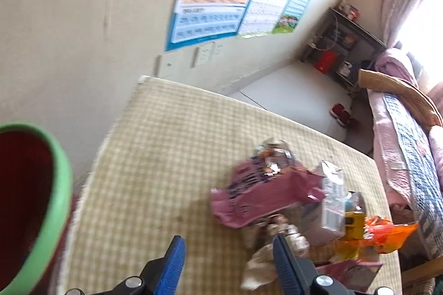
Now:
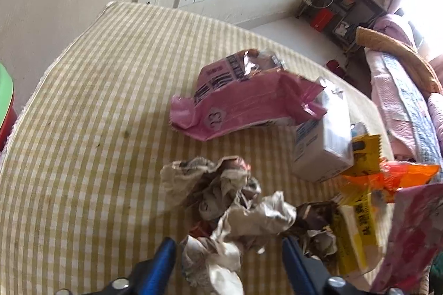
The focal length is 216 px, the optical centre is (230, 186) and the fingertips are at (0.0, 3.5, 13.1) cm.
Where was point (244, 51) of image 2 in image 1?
[265, 151]
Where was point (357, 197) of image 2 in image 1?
[350, 255]
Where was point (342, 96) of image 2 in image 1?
[340, 175]
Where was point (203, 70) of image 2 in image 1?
[234, 168]
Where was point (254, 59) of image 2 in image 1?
[272, 158]
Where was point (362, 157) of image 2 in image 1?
[351, 229]
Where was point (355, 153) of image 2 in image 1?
[346, 226]
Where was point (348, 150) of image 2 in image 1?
[341, 224]
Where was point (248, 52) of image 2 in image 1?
[267, 153]
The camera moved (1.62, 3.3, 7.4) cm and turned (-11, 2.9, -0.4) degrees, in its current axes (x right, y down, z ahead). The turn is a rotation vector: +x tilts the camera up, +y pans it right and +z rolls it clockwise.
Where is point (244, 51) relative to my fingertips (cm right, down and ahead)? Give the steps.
Match in image 1: (265, 151)
Lens distortion: too large to triangulate
Depth ≈ 16.2 cm
Right of the camera ≈ 1.2 cm
Down from the camera ≈ -11.8 cm
From the fingertips = (right, down, depth) - fingertips = (1.2, -11.8, 16.2) - (0.0, 3.5, 13.1) = (1.2, -15.3, 3.1) cm
Between the fingers? no
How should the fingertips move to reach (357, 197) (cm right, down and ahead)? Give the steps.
Match in image 1: (350, 255)
Lens distortion: too large to triangulate
Depth ≈ 16.7 cm
Right of the camera ≈ 11.3 cm
Down from the camera ≈ 1.0 cm
From the fingertips = (right, down, depth) - fingertips = (11.3, 1.0, 16.7) - (0.0, 3.5, 13.1) = (11.3, -2.5, 3.6) cm
Between the fingers? no
